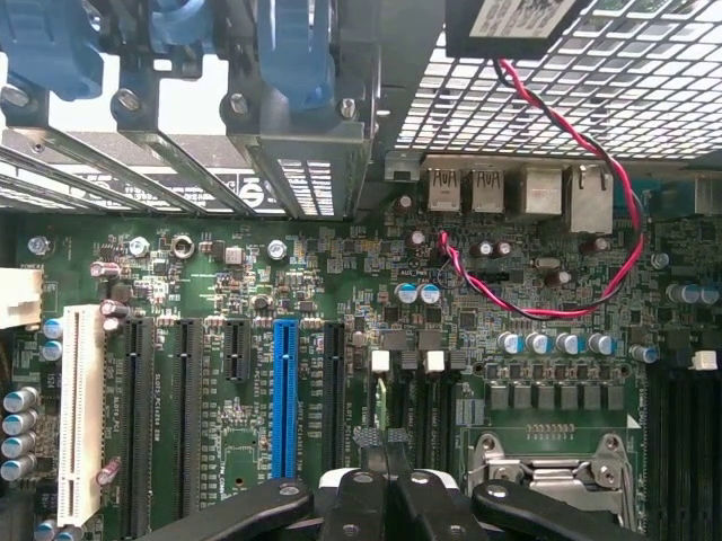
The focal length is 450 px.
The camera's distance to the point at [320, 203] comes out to 6.1 in.
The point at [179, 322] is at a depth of 7.2 in.
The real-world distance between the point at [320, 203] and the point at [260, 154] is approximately 2.4 in.
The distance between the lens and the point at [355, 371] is 7.6 in.
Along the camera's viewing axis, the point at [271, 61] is 2.9 in out.
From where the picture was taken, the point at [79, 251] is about 7.4 in away.
